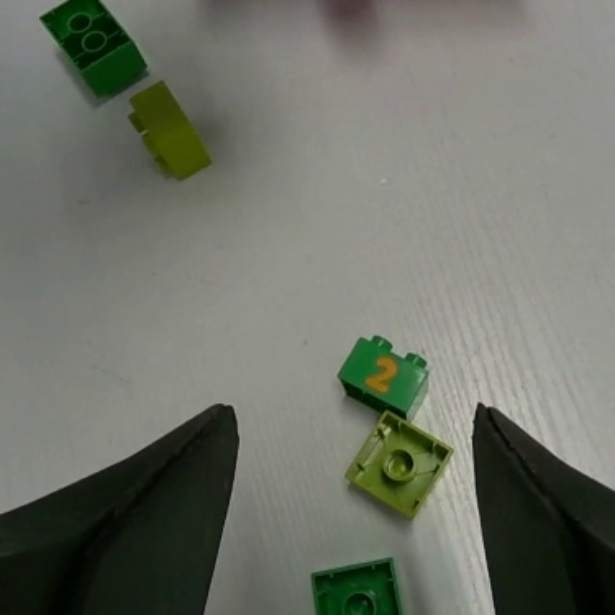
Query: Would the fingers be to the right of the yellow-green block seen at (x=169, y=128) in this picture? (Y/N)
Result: Y
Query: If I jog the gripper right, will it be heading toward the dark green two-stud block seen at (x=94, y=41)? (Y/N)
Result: N
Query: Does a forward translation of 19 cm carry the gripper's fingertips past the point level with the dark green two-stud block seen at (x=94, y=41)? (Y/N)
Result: N
